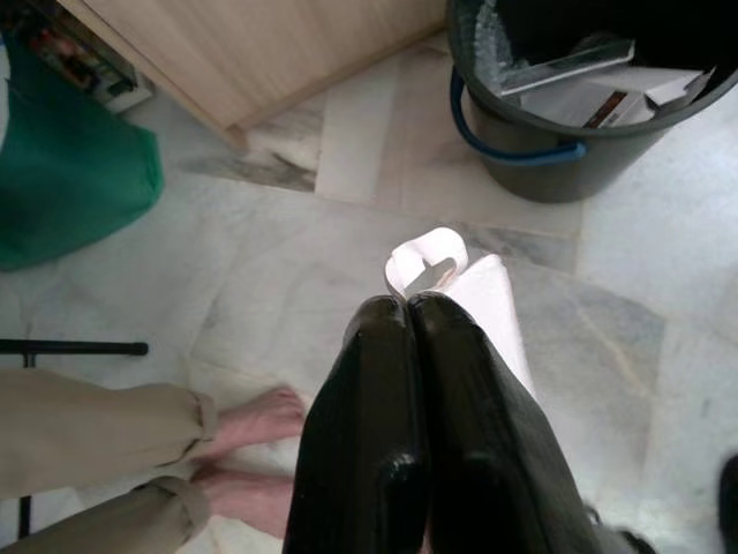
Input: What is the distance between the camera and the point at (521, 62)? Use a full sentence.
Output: Relative to the camera, the point at (521, 62) sits at a depth of 68.8 centimetres.
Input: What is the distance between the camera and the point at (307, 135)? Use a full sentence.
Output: Relative to the camera, the point at (307, 135) sits at a depth of 85.2 centimetres.
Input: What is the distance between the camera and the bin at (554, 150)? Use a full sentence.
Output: Relative to the camera, the bin at (554, 150) sits at a depth of 49.1 centimetres.
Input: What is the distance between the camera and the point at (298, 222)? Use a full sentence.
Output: Relative to the camera, the point at (298, 222) sits at a depth of 82.8 centimetres.
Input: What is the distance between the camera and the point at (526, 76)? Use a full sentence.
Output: Relative to the camera, the point at (526, 76) sits at a depth of 67.2 centimetres.
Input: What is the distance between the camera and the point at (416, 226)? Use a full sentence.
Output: Relative to the camera, the point at (416, 226) sits at a depth of 77.1 centimetres.
